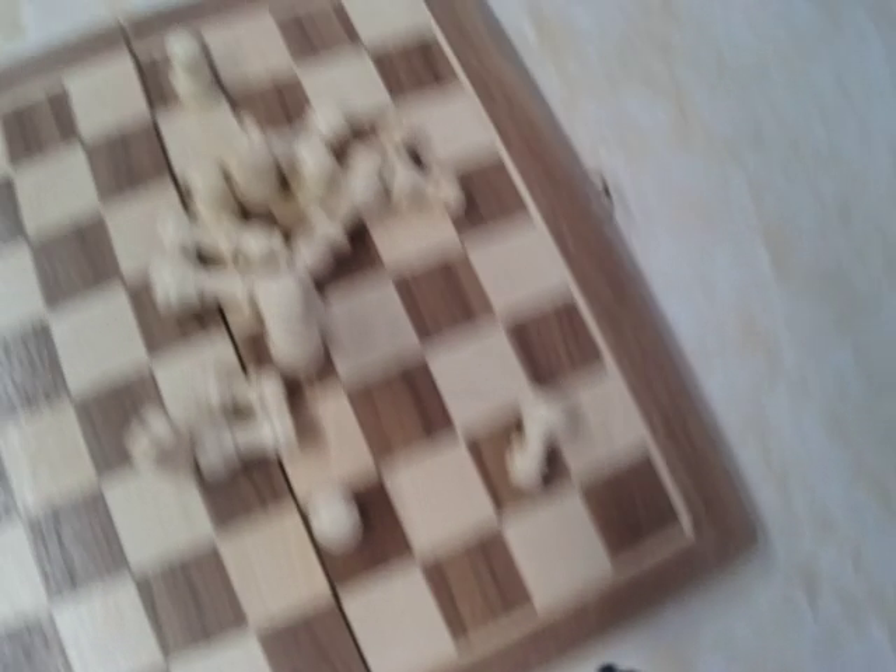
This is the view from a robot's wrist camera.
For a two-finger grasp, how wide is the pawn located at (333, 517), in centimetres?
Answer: The pawn located at (333, 517): about 1.6 centimetres.
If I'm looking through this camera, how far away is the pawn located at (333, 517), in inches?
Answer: Somewhere near 8.7 inches.
